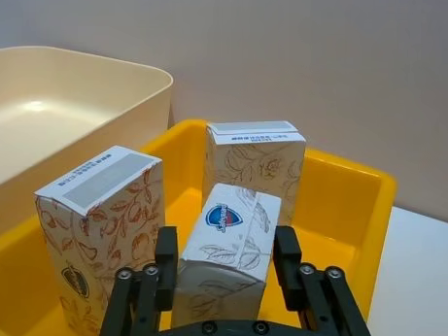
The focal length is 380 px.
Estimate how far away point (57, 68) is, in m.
0.500
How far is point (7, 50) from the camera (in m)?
0.483
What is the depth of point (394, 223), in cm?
35.0
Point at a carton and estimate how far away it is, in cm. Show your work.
Pixel: (226, 255)
Opposite edges: (183, 252), (268, 268)
Span in the image = √((268 - 183)² + (268 - 252)²) = 86 px
Actual span ≈ 3.4 cm
Distance from the camera = focal length × actual span / span in the image = 380 × 3.4 / 86 = 15.0 cm
